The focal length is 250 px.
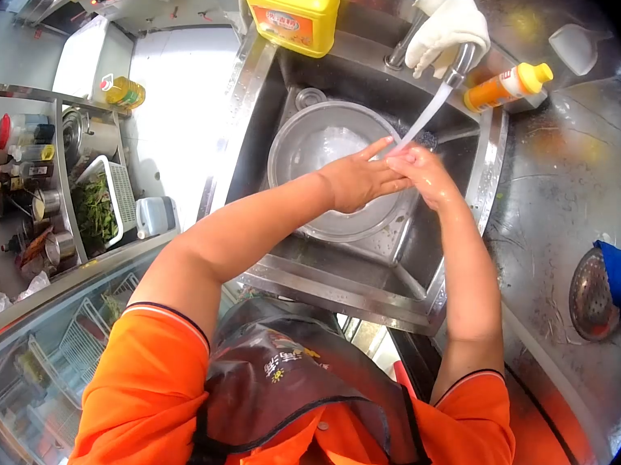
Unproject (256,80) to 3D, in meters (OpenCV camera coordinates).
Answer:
(-0.097, -0.295, 0.409)

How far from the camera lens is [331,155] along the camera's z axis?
65.7cm

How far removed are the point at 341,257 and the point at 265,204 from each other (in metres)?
0.439

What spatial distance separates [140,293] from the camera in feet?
0.647

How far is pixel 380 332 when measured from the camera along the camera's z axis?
130.0 centimetres

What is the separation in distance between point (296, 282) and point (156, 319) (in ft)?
1.054

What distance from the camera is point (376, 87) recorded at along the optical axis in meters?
0.501

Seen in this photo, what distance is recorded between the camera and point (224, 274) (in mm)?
269

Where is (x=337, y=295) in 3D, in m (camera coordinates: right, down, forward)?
(0.054, 0.125, 0.482)

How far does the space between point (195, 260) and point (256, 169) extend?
1.398 ft

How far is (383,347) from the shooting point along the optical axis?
1338mm

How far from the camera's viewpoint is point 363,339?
1.292 m

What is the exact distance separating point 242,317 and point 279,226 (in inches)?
17.57

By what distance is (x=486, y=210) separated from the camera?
0.436 metres

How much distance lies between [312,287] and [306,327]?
9.9 cm

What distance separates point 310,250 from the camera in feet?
2.335

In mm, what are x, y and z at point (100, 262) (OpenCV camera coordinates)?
(-706, 92, 619)
